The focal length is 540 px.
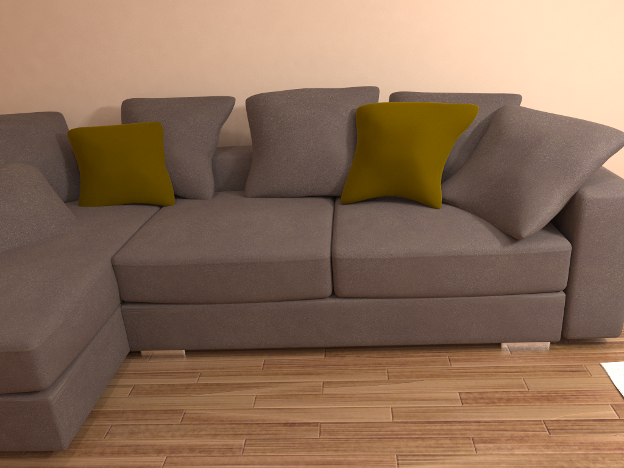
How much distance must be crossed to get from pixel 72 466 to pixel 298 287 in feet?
3.66

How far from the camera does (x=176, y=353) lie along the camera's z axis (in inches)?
104

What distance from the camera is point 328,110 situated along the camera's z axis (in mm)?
2963

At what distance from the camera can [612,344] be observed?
2496 millimetres

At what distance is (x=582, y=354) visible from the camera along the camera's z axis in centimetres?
244

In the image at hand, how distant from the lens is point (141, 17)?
11.2ft

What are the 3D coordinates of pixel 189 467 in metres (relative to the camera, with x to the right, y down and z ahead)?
(-0.45, 0.85, 1.98)

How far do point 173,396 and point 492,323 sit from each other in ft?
4.75

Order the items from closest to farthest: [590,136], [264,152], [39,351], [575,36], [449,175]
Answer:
[39,351]
[590,136]
[449,175]
[264,152]
[575,36]

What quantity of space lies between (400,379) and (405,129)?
1.20 meters

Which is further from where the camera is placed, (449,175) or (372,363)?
(449,175)

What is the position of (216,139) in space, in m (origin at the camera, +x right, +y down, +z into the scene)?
(-0.57, -0.56, 3.19)

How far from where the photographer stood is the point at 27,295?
210cm

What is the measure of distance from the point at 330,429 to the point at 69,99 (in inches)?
111

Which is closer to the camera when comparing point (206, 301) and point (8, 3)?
point (206, 301)

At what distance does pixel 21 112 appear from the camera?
368cm

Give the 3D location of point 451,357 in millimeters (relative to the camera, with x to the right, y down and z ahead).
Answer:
(641, 568, 2488)

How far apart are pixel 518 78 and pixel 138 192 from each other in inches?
95.5

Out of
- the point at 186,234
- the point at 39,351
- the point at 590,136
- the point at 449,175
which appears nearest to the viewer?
the point at 39,351

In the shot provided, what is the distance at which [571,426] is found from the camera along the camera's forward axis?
2038mm

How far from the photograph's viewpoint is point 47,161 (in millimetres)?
3091

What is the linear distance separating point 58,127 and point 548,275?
2.88 metres

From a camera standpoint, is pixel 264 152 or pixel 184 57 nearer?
pixel 264 152
